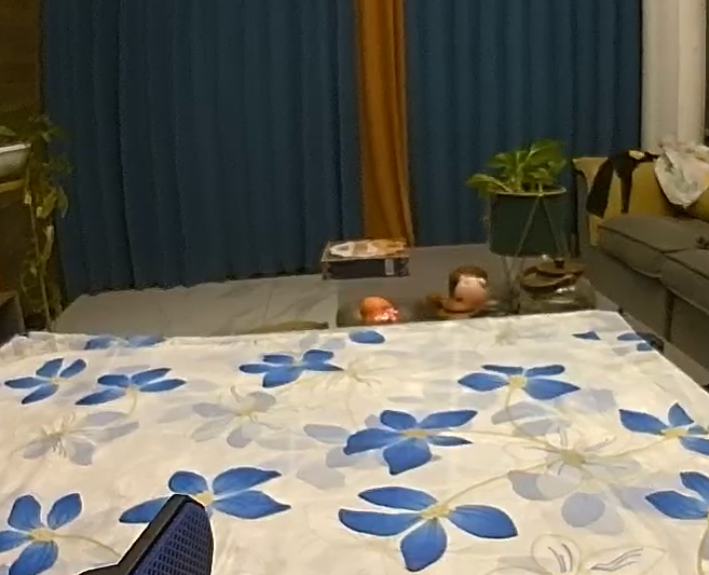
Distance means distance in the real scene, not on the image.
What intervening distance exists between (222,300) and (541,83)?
199.9cm

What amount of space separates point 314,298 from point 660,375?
2564 millimetres

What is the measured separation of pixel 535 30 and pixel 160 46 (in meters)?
1.97

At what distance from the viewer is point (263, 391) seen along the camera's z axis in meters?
0.62

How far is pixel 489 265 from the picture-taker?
5.954 feet

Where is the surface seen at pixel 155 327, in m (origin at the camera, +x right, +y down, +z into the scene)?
(-0.899, 0.169, 2.870)

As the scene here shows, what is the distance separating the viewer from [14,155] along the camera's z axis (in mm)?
2140

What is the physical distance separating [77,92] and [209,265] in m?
1.20

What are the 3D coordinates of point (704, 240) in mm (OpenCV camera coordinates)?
(1220, -180, 2082)

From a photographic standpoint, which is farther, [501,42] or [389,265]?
[501,42]

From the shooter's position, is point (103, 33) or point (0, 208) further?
point (103, 33)

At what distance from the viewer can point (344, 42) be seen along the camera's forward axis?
3.23m

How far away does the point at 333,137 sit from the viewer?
3357 millimetres

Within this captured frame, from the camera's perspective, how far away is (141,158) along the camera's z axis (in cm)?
331.1

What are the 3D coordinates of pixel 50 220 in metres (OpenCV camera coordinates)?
(-1.202, -0.266, 2.377)

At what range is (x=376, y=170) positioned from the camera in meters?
3.40

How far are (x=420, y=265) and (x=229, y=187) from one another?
170.6 centimetres

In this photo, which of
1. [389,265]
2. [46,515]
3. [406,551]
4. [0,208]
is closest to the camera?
[406,551]

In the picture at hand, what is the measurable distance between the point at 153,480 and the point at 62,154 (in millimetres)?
3237

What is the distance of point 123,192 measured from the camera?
335.2cm

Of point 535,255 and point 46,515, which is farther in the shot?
point 535,255

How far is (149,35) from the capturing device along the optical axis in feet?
10.34

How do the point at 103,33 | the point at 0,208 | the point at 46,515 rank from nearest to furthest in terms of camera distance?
the point at 46,515
the point at 0,208
the point at 103,33
